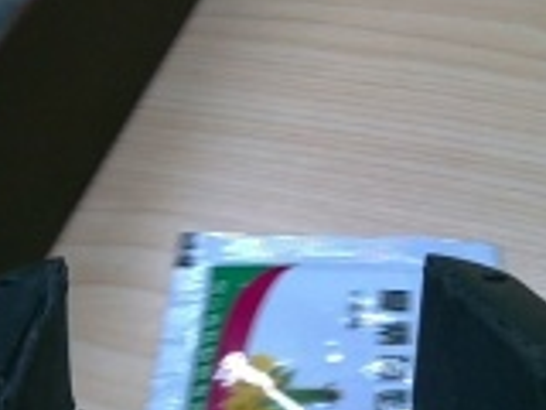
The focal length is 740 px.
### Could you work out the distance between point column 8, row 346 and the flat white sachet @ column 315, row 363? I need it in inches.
4.4

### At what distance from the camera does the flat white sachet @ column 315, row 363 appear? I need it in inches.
7.0

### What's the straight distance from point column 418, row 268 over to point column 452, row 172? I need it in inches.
1.4

